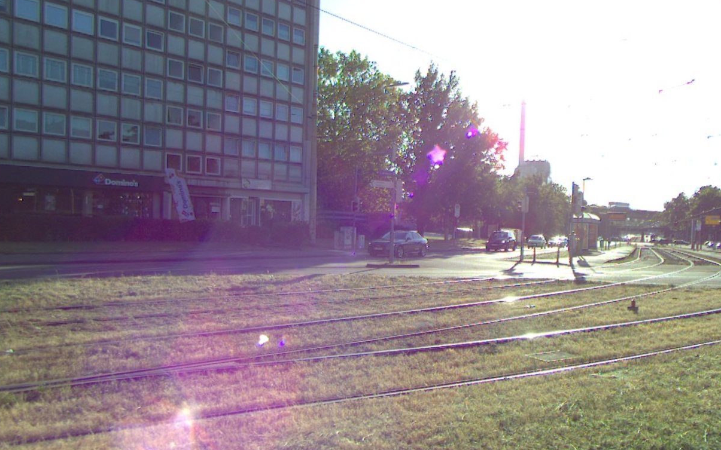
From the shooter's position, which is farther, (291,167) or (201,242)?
(291,167)

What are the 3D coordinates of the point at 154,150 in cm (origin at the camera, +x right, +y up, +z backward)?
(-1316, 455, -3785)

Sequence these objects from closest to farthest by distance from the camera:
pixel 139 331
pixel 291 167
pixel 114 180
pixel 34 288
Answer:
pixel 139 331
pixel 34 288
pixel 114 180
pixel 291 167

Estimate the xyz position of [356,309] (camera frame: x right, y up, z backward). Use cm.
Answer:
(-6, -135, -974)

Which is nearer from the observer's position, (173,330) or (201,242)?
(173,330)

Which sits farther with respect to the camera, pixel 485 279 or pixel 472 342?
pixel 485 279

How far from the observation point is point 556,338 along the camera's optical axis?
7.92m

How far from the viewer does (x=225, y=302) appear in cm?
981

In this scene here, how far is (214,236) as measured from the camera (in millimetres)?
31942

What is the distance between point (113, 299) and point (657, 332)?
860 cm

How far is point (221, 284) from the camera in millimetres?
12370

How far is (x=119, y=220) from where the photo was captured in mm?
28442

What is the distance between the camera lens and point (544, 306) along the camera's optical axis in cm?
1059

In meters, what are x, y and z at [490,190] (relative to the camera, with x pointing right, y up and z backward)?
(12.80, 3.24, -57.61)

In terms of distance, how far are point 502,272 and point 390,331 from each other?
10.7m

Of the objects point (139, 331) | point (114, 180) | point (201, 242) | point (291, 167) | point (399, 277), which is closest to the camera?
point (139, 331)

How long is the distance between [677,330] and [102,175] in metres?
33.6

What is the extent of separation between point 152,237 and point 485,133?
37.9 m

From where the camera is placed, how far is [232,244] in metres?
29.9

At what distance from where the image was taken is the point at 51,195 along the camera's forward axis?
3425 cm

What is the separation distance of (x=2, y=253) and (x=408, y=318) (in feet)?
56.9

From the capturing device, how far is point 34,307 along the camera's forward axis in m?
8.67

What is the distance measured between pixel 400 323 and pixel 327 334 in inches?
51.6
